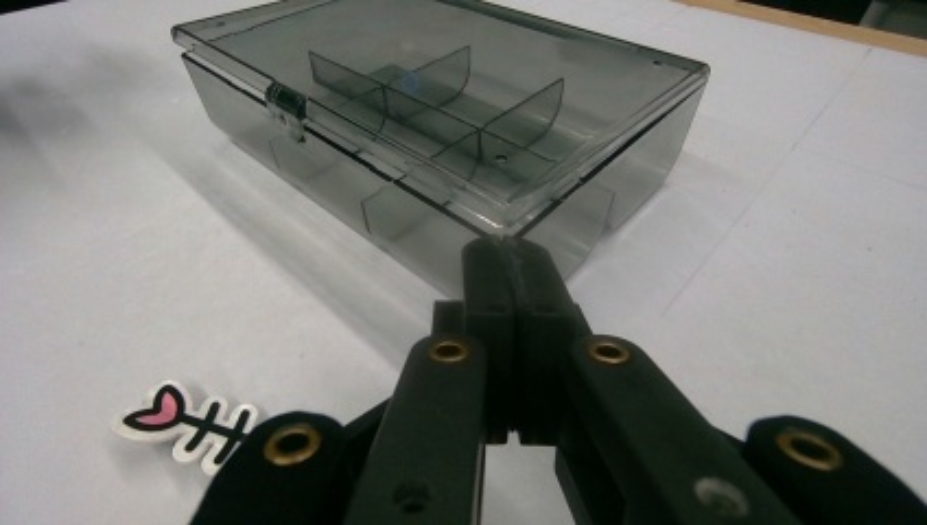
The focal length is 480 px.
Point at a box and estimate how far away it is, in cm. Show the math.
Pixel: (442, 147)
Opposite edges: (189, 71), (648, 199)
Size in pixels = sqrt((648 - 189)**2 + (199 - 71)**2) = 477 px
Physical size ~ 20.0 cm
Distance = focal length * physical size / size in pixels = 480 * 20.0 / 477 = 20.1 cm
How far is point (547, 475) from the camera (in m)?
0.12
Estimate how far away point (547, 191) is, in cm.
11.9
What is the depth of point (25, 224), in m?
0.20
